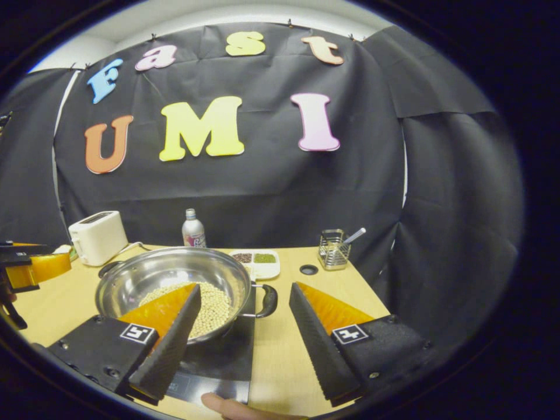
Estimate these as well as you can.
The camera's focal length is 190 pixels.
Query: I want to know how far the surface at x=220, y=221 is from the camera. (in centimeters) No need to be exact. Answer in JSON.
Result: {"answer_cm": 74}
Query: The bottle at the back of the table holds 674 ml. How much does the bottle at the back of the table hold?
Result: 674 ml
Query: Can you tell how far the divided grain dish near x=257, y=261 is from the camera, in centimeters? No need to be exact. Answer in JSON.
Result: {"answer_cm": 54}
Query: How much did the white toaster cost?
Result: The photo can't show that.
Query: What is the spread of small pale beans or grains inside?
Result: They are in a shiny metal pan.
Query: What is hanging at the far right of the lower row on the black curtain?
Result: It is a pink or purple letter I.
